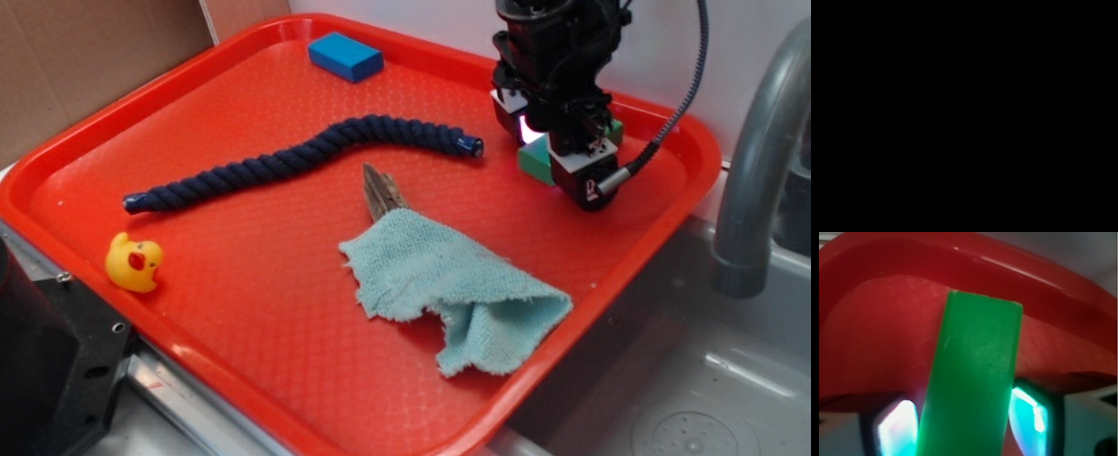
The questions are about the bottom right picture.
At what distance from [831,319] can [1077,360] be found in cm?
14.5

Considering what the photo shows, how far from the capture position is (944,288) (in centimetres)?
8.8

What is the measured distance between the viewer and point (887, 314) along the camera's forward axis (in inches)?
3.36

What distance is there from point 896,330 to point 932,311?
22 mm

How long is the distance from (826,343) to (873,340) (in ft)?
0.091

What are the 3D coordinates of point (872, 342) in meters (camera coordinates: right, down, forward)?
(-0.049, -0.002, 0.084)

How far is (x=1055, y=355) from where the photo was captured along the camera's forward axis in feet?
0.286

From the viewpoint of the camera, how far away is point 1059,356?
87 mm

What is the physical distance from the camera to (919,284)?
8.8 cm

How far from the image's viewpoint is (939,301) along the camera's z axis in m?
0.087

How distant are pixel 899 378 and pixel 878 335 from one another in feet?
0.087

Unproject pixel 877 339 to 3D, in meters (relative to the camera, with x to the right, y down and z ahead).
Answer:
(-0.046, -0.004, 0.084)

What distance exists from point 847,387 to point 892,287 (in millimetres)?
62

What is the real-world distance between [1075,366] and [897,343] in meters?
0.104

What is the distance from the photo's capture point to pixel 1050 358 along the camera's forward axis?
8.7 centimetres

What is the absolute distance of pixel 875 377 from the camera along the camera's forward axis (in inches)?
3.25

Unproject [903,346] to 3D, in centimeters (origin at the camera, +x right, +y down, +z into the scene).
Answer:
(-3.2, 0.0, 8.4)

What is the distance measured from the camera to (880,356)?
0.274 feet
